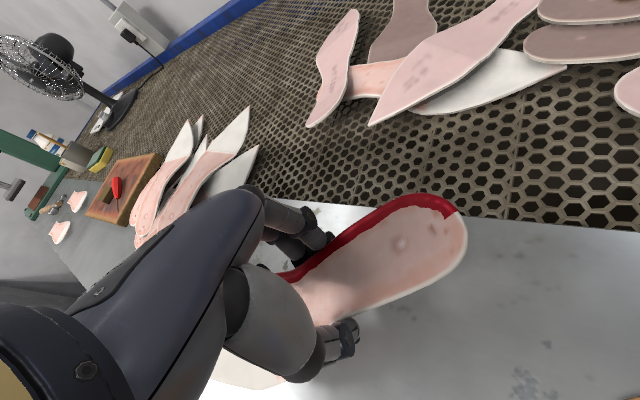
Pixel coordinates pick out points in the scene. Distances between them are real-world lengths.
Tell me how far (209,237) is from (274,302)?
3.1 cm

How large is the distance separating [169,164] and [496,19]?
534 mm

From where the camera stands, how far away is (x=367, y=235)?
17.1cm

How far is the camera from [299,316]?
105 millimetres

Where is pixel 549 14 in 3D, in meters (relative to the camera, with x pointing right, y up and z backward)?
(0.180, 0.145, -0.227)

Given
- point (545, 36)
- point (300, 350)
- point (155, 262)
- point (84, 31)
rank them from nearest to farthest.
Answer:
1. point (155, 262)
2. point (300, 350)
3. point (545, 36)
4. point (84, 31)

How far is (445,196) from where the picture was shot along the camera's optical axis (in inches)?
12.67

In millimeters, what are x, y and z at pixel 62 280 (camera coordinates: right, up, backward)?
(-1935, -605, -2182)

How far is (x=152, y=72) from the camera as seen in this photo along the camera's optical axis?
1.212m

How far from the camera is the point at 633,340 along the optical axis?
0.140m

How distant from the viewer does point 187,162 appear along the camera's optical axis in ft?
1.816

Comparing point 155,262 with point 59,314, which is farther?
point 155,262

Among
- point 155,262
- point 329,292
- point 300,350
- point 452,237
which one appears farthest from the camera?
point 329,292

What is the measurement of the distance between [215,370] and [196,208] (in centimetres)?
18.0

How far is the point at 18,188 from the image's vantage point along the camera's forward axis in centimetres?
127.0

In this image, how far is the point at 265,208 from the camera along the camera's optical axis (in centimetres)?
14.6

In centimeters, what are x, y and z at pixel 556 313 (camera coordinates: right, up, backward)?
(13.0, -6.2, -16.0)

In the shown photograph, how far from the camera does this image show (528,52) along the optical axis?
219 mm

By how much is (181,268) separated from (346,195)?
0.334 m

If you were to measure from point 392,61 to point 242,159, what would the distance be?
0.775 ft

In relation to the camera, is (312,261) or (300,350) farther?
(312,261)

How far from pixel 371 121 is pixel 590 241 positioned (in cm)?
19.0

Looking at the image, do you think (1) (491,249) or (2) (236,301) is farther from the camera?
(1) (491,249)
